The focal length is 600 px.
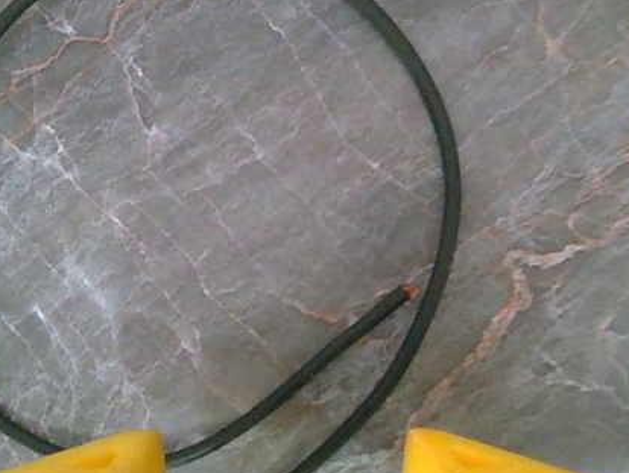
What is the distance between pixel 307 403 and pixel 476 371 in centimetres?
3.4

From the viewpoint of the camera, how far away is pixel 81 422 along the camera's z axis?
0.423 feet

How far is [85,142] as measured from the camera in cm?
12.9

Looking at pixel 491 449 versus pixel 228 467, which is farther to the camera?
pixel 228 467

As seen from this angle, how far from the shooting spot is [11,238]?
13.1 centimetres

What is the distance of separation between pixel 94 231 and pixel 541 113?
3.78 inches

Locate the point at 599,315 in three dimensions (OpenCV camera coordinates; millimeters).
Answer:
(54, 15, 116)

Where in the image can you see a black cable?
(451, 186)

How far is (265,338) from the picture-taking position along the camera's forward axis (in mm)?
124

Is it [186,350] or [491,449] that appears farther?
[186,350]

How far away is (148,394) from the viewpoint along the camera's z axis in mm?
127

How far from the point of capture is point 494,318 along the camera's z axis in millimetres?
119

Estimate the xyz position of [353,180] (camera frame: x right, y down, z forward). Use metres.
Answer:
(0.008, -0.011, 0.122)

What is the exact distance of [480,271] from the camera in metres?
0.119

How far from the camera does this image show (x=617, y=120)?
0.380 ft

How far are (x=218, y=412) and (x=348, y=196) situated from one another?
0.053 meters

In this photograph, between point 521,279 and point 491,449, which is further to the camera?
point 521,279

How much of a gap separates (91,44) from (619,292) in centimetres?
12.0
